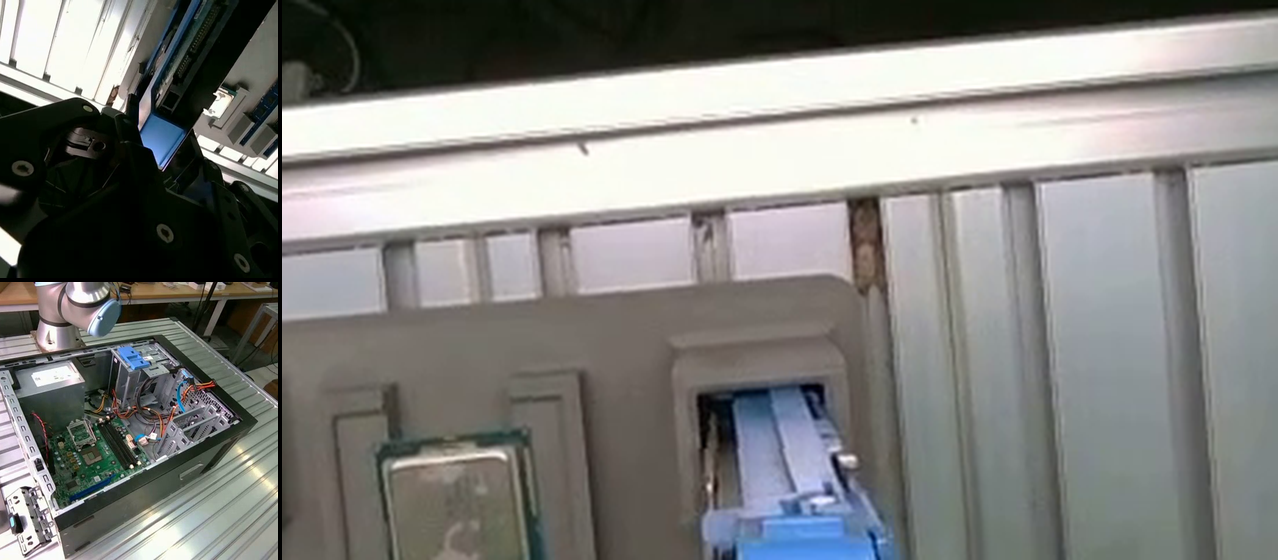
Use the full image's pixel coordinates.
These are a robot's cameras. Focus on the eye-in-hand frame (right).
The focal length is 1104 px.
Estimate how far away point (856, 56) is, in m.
0.28
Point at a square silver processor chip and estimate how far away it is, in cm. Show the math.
Position in the image: (453, 519)
Opposite edges: (385, 521), (532, 505)
Size in pixels = √((532 - 385)² + (521 - 505)²) = 148 px
Real size ≈ 3.5 cm
Distance from the camera = focal length × real size / size in pixels = 1104 × 3.5 / 148 = 26.1 cm
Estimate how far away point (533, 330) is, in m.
0.28
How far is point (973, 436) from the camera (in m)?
0.29
